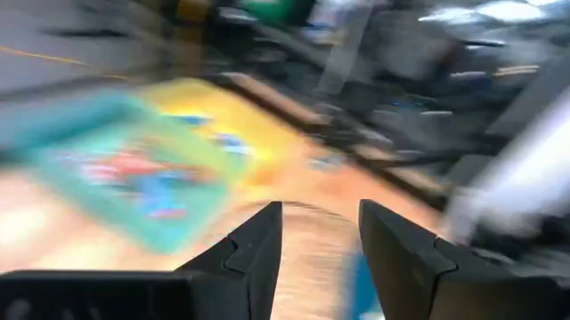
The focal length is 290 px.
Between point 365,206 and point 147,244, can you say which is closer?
point 365,206

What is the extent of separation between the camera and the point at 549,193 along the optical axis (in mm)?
685

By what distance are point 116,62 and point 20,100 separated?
0.943 meters

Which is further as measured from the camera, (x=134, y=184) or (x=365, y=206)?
(x=134, y=184)

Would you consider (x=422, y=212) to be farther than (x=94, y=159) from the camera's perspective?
Yes

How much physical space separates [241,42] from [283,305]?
6.328 ft

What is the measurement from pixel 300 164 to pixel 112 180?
1.299 ft

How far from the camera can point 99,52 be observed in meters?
2.464

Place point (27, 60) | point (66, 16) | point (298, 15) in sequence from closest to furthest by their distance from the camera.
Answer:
1. point (298, 15)
2. point (27, 60)
3. point (66, 16)

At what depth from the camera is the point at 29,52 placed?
6.694 feet

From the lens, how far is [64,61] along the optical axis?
2123 millimetres

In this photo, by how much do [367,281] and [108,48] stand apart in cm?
300.9

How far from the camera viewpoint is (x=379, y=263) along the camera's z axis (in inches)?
3.40

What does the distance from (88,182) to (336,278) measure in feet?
1.215

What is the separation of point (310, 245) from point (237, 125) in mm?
342

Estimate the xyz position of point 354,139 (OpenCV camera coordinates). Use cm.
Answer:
(20.6, -7.3, 88.6)

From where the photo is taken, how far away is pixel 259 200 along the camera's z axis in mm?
515

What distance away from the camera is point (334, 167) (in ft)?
2.433

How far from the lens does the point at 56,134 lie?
0.381 m

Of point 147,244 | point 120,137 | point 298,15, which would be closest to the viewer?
point 147,244

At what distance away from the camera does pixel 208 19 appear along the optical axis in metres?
2.015

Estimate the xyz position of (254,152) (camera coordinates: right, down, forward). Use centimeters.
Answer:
(-7.3, -2.3, 63.6)

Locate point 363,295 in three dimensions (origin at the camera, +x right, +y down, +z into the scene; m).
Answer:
(0.113, 0.198, 0.427)
